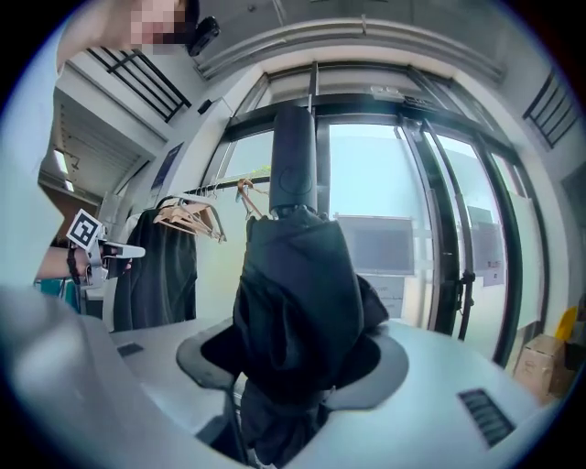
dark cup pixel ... Not found.
